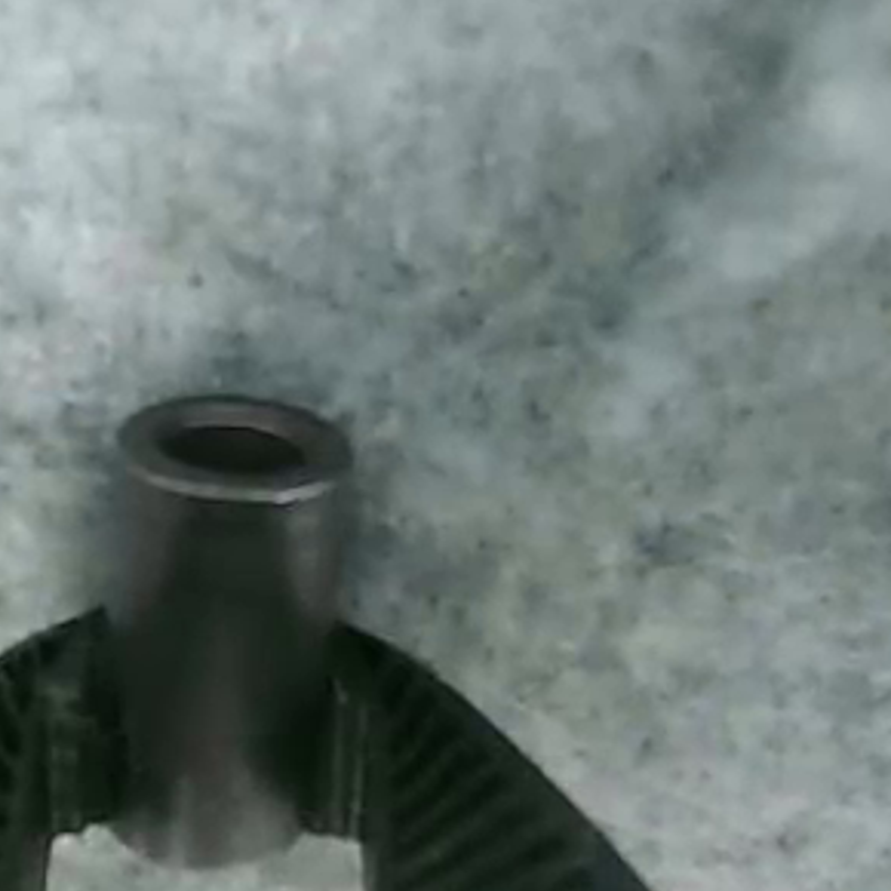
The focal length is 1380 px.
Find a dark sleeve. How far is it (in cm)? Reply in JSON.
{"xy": [228, 582], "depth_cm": 10.1}
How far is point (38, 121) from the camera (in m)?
0.10
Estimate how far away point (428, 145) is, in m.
0.10
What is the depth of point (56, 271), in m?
0.11
